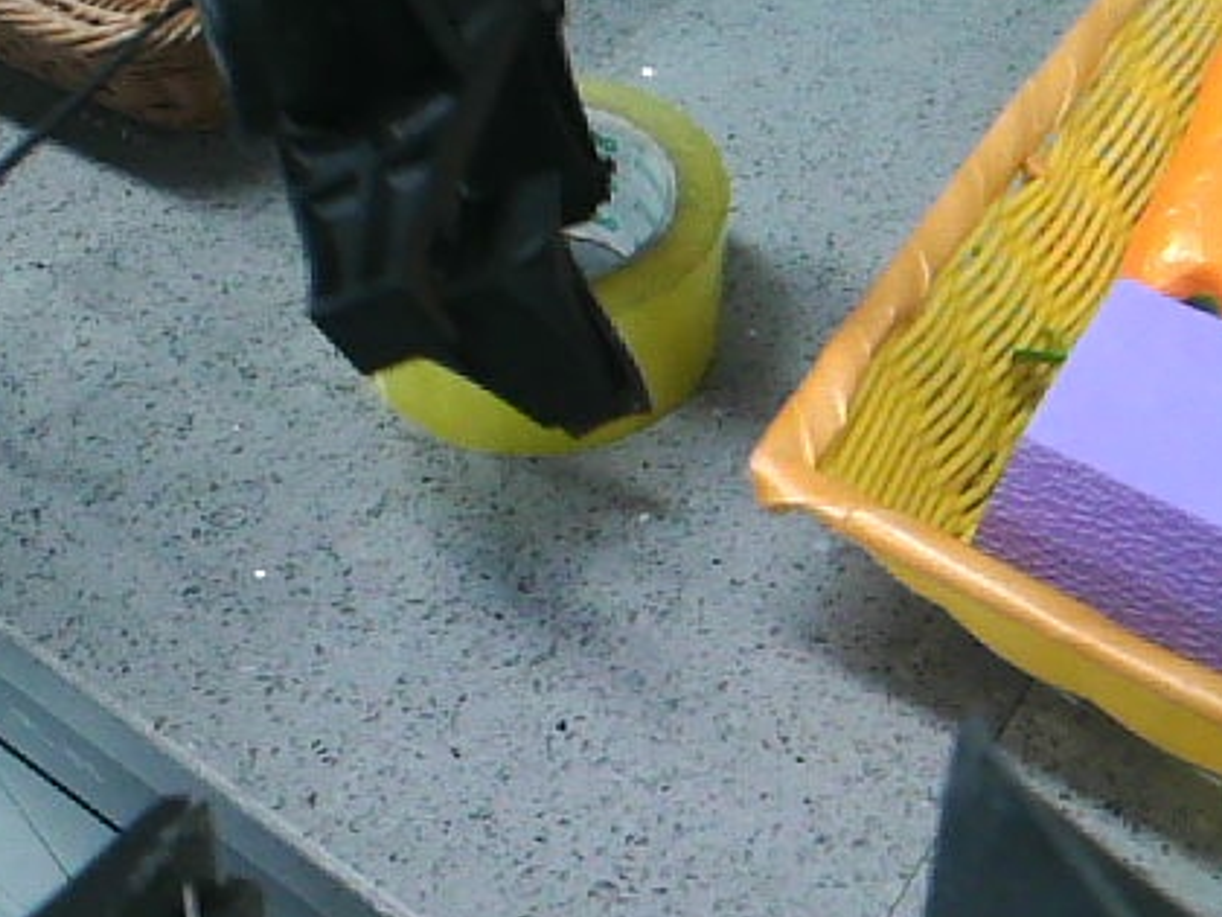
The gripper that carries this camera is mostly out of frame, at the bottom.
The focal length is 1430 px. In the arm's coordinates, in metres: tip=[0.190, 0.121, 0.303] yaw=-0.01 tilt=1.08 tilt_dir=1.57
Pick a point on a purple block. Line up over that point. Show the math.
Purple block: at (1176, 478)
Spot straight below the gripper: below the image
Gap right in the image ≈ 0.118 m
Gap up in the image ≈ 0.143 m
Image right, in the arm's axes = (cos(yaw), sin(yaw)) = (cos(-0.01), sin(-0.01)) = (1.000, -0.010)
Image up, in the arm's axes = (-sin(yaw), cos(yaw)) = (0.010, 1.000)
Move = gap right × image right + gap up × image up = 0.118 × (1.000, -0.010) + 0.143 × (0.010, 1.000) = (0.119, 0.142) m
New position = tip + move = (0.190, 0.121) + (0.119, 0.142) = (0.309, 0.263) m
Length of the move = √(0.119² + 0.142²) = 0.185 m
Lined up to begin with (within 0.02 m)? 0.185 ≥ 0.02, so no
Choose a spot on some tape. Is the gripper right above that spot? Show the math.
Tape: at (653, 251)
Spot straight below the gripper: below the image
Gap right in the image ≈ 0.018 m
Gap up in the image ≈ 0.244 m
Image right, in the arm's axes = (cos(yaw), sin(yaw)) = (cos(-0.01), sin(-0.01)) = (1.000, -0.010)
Image up, in the arm's axes = (-sin(yaw), cos(yaw)) = (0.010, 1.000)
Move = gap right × image right + gap up × image up = 0.018 × (1.000, -0.010) + 0.244 × (0.010, 1.000) = (0.020, 0.244) m
New position = tip + move = (0.190, 0.121) + (0.020, 0.244) = (0.210, 0.365) m
Length of the move = √(0.020² + 0.244²) = 0.245 m
Lined up (within 0.02 m)? 0.245 ≥ 0.02, so no
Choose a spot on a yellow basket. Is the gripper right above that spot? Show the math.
Yellow basket: at (891, 443)
Spot straight below the gripper: below the image
Gap right in the image ≈ 0.069 m
Gap up in the image ≈ 0.176 m
Image right, in the arm's axes = (cos(yaw), sin(yaw)) = (cos(-0.01), sin(-0.01)) = (1.000, -0.010)
Image up, in the arm's axes = (-sin(yaw), cos(yaw)) = (0.010, 1.000)
Move = gap right × image right + gap up × image up = 0.069 × (1.000, -0.010) + 0.176 × (0.010, 1.000) = (0.071, 0.175) m
New position = tip + move = (0.190, 0.121) + (0.071, 0.175) = (0.261, 0.296) m
Length of the move = √(0.071² + 0.175²) = 0.189 m
Lined up (within 0.02 m)? 0.189 ≥ 0.02, so no
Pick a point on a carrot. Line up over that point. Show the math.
Carrot: at (1214, 222)
Spot straight below the gripper: below the image
Gap right in the image ≈ 0.165 m
Gap up in the image ≈ 0.251 m
Image right, in the arm's axes = (cos(yaw), sin(yaw)) = (cos(-0.01), sin(-0.01)) = (1.000, -0.010)
Image up, in the arm's axes = (-sin(yaw), cos(yaw)) = (0.010, 1.000)
Move = gap right × image right + gap up × image up = 0.165 × (1.000, -0.010) + 0.251 × (0.010, 1.000) = (0.168, 0.249) m
New position = tip + move = (0.190, 0.121) + (0.168, 0.249) = (0.358, 0.370) m
Length of the move = √(0.168² + 0.249²) = 0.300 m
Lined up to begin with (within 0.02 m)? 0.300 ≥ 0.02, so no
